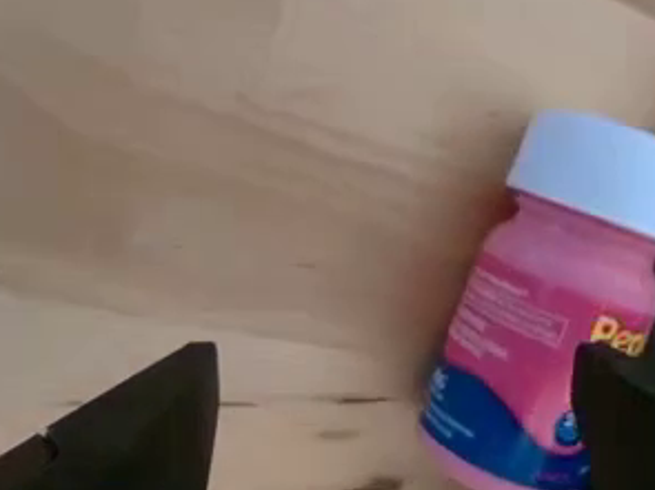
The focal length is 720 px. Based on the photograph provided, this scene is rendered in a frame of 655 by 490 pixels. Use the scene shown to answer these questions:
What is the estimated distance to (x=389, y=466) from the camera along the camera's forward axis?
17.5 cm

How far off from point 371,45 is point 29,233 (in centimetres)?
7.5

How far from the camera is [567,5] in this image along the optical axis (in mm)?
158

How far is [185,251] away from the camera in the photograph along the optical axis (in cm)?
14.3

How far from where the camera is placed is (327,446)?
0.17 meters

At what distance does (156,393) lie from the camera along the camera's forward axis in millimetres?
86

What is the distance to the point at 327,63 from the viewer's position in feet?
0.47

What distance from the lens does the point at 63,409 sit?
0.14 meters

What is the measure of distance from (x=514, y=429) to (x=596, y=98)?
3.11 inches

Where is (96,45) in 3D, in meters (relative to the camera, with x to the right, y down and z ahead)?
(-0.041, -0.035, 0.127)

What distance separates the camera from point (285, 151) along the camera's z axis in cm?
14.5

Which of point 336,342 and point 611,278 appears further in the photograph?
point 336,342

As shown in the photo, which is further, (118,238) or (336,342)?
(336,342)

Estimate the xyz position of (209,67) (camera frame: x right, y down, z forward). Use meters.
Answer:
(-0.022, -0.033, 0.135)

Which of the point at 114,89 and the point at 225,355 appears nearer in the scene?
the point at 114,89

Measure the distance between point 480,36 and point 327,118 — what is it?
3.8 centimetres

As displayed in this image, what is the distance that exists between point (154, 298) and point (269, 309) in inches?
0.95

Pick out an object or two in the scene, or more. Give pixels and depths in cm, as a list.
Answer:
- pink-labelled bottle [560, 322]: 13.9 cm
